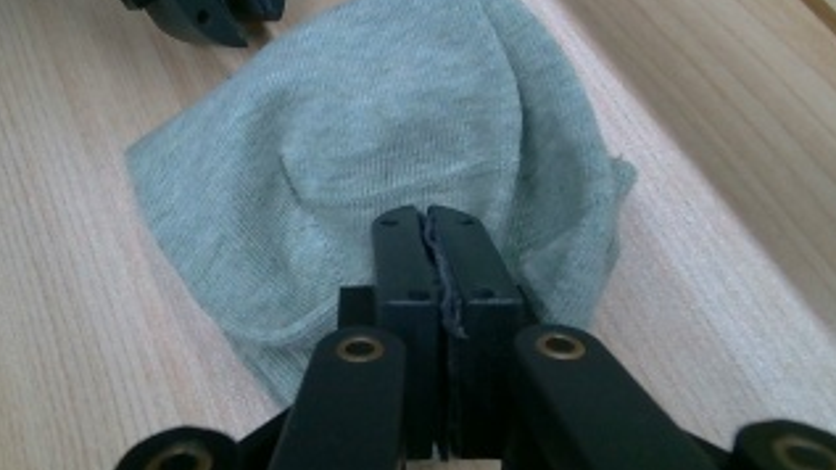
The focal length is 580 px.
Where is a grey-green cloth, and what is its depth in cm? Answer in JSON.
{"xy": [410, 104], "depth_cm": 9.5}
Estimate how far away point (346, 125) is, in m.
0.096
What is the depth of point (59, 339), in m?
0.128
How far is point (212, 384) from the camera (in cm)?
12.0
